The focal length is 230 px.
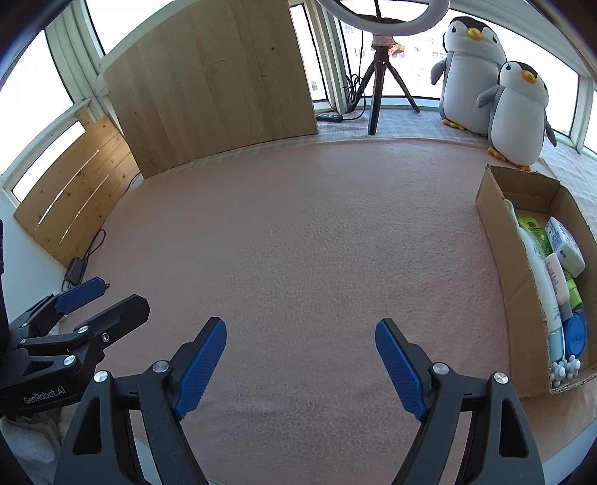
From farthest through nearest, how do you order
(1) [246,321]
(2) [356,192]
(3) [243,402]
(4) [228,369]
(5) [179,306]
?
(2) [356,192], (5) [179,306], (1) [246,321], (4) [228,369], (3) [243,402]

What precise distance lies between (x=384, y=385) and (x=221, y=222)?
1.006 feet

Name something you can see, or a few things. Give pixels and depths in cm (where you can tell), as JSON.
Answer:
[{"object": "long white bottle", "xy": [541, 276]}, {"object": "cardboard box", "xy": [494, 239], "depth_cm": 19.3}, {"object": "blue lid", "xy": [575, 334]}, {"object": "green tube", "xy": [537, 233]}, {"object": "white pack", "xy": [565, 246]}]

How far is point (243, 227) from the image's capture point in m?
0.317

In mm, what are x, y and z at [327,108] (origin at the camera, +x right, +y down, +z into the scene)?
(70, -382, 490)

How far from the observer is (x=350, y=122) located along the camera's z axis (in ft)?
1.453

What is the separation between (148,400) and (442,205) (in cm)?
33.4

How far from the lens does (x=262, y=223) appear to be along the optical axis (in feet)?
1.025

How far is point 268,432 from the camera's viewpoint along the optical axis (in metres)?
0.163

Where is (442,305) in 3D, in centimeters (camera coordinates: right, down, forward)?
(14.0, 4.5, 19.1)

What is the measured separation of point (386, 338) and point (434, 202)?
244mm

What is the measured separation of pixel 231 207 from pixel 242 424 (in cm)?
30.4

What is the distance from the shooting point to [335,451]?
141 millimetres

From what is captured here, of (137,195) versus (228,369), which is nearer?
(228,369)

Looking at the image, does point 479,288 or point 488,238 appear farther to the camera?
point 488,238

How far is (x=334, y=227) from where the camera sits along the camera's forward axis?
10.95 inches

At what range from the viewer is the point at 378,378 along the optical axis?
0.564 ft

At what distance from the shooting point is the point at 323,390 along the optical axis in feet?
0.584
